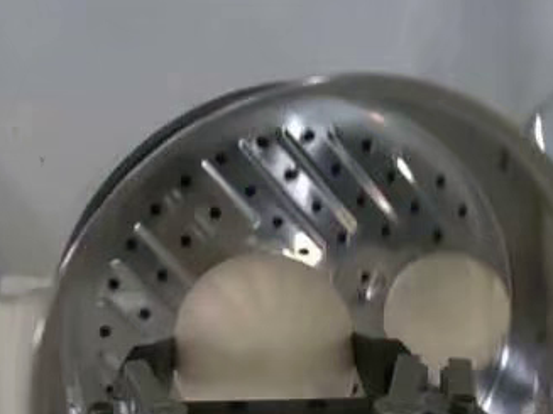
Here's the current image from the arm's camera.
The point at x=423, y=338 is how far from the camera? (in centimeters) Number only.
32.9

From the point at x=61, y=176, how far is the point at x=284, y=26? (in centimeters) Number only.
21.7

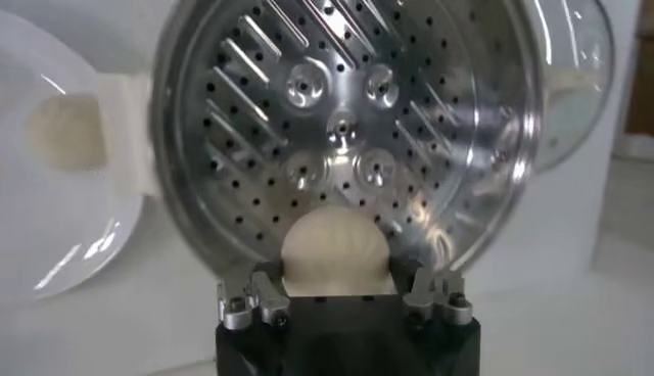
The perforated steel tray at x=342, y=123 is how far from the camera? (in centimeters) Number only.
29.4

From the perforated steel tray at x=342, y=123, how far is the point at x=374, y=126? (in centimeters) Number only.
2.9

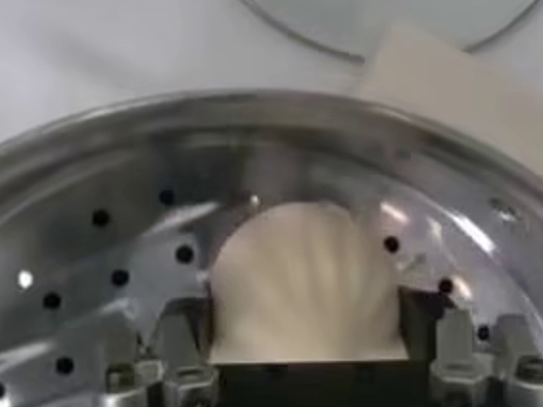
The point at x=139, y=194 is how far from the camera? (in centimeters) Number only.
25.1

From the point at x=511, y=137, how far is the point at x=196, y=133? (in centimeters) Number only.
25.2

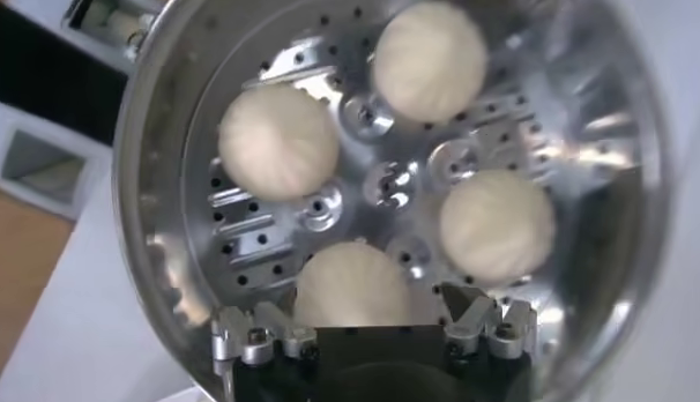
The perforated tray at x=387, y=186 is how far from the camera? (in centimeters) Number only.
26.6

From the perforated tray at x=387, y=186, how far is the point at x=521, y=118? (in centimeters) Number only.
10.7

